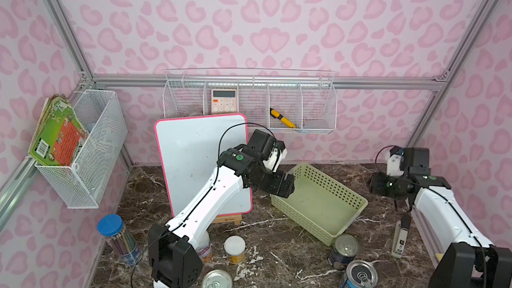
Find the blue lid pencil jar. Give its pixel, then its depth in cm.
(111, 227), 80.0 cm
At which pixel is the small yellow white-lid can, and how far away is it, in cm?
(235, 246), 90.7 cm
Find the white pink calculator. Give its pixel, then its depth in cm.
(222, 100), 97.0 cm
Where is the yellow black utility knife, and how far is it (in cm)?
(276, 114), 100.3 cm
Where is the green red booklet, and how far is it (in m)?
(60, 135), 0.749 m
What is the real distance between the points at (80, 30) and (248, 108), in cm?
56.9
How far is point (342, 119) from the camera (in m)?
1.113
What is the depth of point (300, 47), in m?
0.908
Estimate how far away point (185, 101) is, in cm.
101.3
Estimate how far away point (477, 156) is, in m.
0.876
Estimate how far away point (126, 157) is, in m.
1.220
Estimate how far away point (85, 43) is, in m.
0.883
